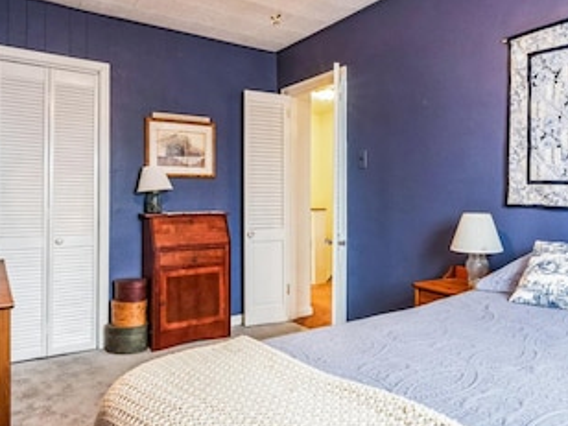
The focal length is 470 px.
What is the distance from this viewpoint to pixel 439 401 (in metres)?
1.07

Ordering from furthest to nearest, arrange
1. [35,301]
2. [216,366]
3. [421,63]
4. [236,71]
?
[236,71] > [35,301] > [421,63] > [216,366]

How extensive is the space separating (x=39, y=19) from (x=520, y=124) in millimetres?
3546

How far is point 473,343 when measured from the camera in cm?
146

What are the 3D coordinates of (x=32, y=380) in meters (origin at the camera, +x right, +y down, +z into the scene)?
(-1.62, 1.09, 3.43)

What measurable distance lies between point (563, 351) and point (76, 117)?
3.74 meters

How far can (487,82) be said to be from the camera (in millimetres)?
2647

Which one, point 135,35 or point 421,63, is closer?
point 421,63

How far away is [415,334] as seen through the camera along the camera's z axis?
5.20 ft

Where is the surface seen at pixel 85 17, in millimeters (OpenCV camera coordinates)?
(-1541, -1571, 3918)

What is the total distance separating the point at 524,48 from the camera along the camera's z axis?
2.40m

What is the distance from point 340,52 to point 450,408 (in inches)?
133

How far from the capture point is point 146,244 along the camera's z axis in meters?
4.12

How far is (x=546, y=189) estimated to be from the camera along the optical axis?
2.32 m

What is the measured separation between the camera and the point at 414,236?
3.23m

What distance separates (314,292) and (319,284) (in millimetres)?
459

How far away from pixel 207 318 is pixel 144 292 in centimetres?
54

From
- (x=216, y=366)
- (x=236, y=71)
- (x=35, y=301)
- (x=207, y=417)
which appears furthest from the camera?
(x=236, y=71)

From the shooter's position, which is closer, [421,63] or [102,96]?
[421,63]

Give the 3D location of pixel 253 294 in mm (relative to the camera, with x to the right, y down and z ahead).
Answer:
(-244, 744, 4535)

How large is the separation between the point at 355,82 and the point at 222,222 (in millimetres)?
1650

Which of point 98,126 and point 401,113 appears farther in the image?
point 98,126

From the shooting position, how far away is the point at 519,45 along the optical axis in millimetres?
2434
